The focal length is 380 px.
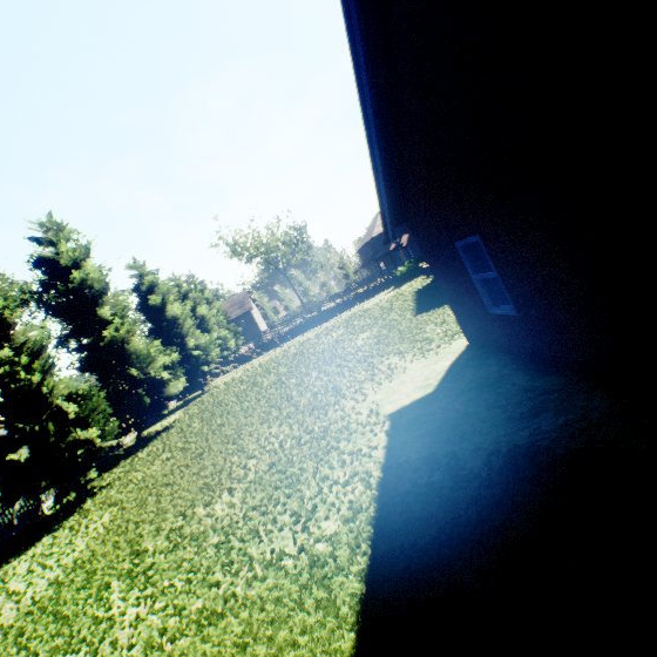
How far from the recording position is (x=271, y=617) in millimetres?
4034

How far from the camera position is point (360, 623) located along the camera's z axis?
3551mm

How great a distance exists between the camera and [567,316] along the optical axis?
5.45 meters

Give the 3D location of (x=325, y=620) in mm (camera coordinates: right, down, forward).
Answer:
(-34, 2775, 3685)

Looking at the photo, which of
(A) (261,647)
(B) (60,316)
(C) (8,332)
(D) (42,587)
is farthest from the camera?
(B) (60,316)

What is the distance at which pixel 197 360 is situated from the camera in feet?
97.6

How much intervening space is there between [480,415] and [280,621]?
152 inches

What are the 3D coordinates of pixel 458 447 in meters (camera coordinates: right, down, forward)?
(1.83, 1.68, 5.46)

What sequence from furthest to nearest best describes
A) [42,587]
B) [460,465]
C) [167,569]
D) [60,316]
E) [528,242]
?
[60,316] > [42,587] > [167,569] > [528,242] > [460,465]

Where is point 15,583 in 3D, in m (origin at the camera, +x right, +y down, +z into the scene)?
(-7.63, 6.21, 9.07)

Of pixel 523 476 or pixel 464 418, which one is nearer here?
pixel 523 476

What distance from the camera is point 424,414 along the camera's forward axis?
22.9ft

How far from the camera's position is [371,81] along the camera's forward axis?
20.7ft

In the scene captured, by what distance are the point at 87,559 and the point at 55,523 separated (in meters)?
6.68

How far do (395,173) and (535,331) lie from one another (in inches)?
173

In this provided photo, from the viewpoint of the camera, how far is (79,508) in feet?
43.8

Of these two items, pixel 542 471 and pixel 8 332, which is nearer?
pixel 542 471

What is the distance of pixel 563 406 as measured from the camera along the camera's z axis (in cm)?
522

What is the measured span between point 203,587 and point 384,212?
26.2 ft

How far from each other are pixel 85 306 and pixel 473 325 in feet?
66.5

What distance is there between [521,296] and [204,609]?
636 centimetres

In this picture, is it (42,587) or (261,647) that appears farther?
(42,587)

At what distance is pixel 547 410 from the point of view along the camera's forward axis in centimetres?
528
